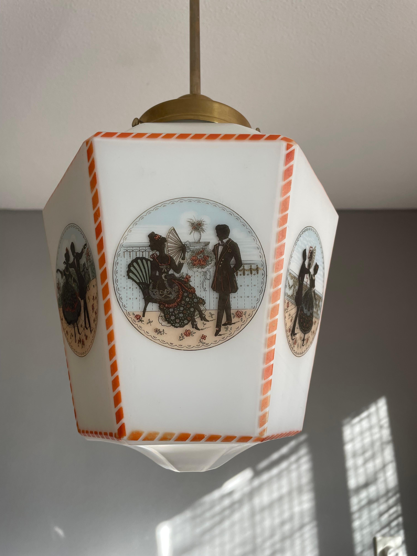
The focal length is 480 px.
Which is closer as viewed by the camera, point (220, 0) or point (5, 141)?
point (220, 0)

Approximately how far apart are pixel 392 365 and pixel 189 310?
142 centimetres

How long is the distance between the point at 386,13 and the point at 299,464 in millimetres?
1360

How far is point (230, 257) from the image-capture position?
511 mm

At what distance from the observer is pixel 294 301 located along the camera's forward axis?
561 millimetres

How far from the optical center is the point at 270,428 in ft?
1.73

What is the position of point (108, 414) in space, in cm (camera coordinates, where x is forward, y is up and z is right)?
(53, -15, -11)

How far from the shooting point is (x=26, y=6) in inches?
34.2

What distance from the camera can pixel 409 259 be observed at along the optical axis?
181 cm

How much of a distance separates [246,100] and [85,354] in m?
0.81

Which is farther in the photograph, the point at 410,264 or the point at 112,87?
the point at 410,264

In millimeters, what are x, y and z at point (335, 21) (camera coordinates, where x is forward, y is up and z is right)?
(926, 497, 246)

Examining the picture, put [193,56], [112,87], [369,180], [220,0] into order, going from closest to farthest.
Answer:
[193,56] < [220,0] < [112,87] < [369,180]

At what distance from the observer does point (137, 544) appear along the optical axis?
1575 millimetres

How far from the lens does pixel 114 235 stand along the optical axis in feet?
1.71

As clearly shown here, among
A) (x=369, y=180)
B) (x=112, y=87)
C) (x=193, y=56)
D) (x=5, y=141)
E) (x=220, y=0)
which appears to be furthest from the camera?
(x=369, y=180)

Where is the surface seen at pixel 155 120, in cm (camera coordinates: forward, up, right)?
(61, 20, -7)

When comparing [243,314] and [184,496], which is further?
[184,496]

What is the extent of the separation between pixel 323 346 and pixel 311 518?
577 millimetres

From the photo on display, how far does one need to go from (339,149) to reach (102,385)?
44.3 inches

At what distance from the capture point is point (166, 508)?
1.60 m

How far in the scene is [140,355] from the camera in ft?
1.70

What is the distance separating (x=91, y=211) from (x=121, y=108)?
712mm
